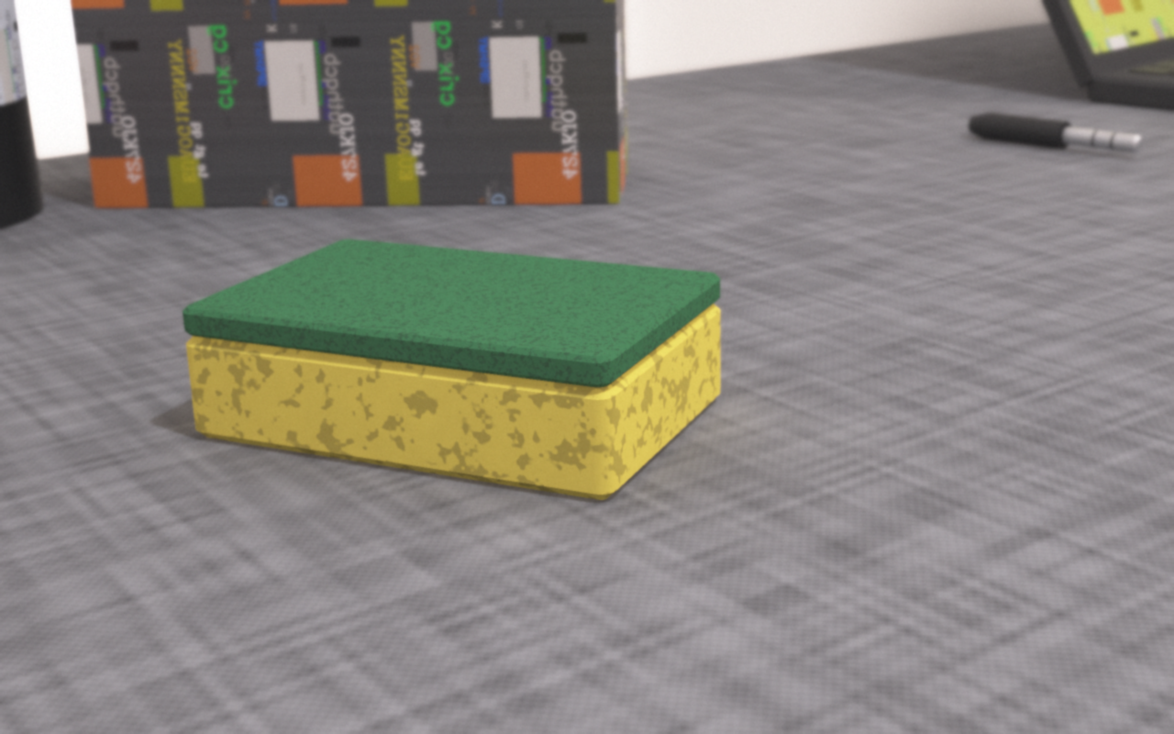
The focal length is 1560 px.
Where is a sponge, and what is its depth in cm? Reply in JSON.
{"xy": [459, 362], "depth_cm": 29.3}
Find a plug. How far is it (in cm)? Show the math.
Pixel: (1046, 133)
Endpoints: (968, 124), (1141, 144)
Span in pixels = sqrt((1141 - 968)^2 + (144 - 124)^2) = 174 px
Real span: about 7.0 cm
Distance from the camera = focal length * real span / span in pixels = 1560 * 7.0 / 174 = 62.8 cm
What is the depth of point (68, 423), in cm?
33.8
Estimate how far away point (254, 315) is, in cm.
31.2
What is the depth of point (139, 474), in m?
0.310
